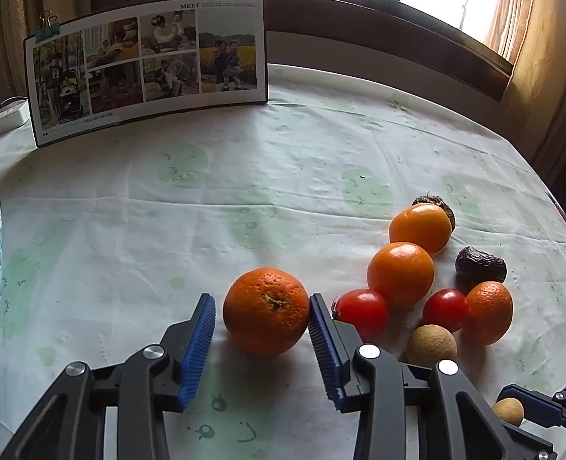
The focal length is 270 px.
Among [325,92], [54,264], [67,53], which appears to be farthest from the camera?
[325,92]

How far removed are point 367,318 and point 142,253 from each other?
130 mm

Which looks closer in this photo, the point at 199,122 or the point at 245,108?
the point at 199,122

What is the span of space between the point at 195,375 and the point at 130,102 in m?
0.288

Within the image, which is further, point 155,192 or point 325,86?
point 325,86

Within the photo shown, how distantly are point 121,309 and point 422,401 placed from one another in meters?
0.142

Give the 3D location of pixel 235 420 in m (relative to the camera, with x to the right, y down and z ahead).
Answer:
(-0.019, 0.083, 0.095)

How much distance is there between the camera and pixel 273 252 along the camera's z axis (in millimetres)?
160

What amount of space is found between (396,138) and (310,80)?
163 mm

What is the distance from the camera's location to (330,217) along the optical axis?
0.188 meters

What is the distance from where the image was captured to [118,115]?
242mm

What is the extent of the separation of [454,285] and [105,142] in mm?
334

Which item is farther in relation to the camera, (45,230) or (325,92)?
(325,92)

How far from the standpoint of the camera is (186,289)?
134 millimetres

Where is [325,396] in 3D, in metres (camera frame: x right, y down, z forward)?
(0.021, 0.077, 0.108)

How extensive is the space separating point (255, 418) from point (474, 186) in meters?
0.326

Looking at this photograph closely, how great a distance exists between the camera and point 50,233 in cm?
14.0

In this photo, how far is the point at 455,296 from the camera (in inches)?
5.00

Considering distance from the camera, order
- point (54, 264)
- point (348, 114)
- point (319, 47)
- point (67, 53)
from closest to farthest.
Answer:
point (54, 264) → point (67, 53) → point (348, 114) → point (319, 47)

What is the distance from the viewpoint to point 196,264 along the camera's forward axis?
0.146 m

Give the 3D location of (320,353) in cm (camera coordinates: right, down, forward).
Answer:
(1.5, 4.6, 9.3)

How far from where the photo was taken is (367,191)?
0.705 ft

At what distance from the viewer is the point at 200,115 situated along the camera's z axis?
0.884 feet
